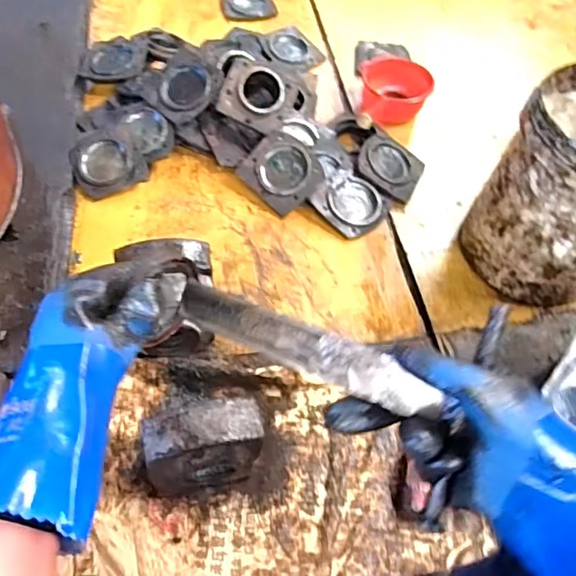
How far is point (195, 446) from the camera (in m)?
0.67
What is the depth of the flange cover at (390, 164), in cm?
109.6
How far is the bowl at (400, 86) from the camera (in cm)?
121.6
